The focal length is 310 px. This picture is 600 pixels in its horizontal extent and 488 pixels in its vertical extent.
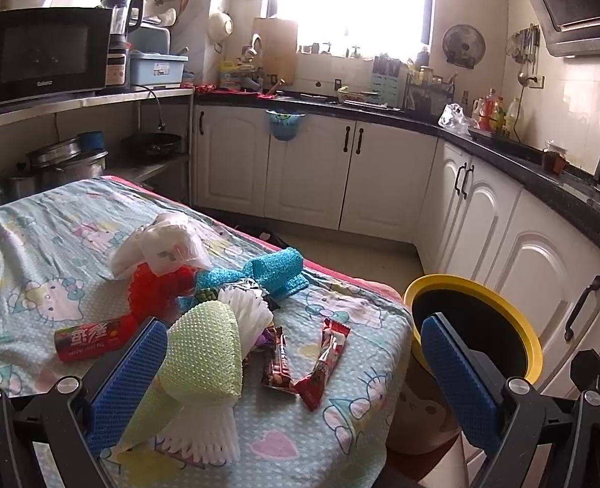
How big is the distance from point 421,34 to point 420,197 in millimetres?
1177

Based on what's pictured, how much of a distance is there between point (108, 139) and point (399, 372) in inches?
64.67

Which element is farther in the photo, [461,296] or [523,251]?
[523,251]

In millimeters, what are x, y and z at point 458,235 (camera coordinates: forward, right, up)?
(1030, 577, 27)

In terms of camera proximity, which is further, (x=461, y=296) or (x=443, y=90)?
(x=443, y=90)

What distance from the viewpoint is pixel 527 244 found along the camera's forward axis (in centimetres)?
57.4

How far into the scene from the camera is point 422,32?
161.6 cm

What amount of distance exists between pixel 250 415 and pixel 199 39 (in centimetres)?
197.3

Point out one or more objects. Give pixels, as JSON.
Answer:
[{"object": "green foam net", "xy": [202, 360]}]

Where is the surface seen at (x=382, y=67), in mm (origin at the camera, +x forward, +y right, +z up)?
(1708, 533, 1112)

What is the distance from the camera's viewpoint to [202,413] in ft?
0.632

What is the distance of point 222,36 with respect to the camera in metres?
1.611

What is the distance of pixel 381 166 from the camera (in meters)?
1.469

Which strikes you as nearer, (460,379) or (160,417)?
(460,379)

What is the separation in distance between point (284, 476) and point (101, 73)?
1003mm

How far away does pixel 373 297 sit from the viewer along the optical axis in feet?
1.284

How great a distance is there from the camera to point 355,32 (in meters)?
1.697

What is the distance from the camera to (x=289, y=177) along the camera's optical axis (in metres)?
1.573
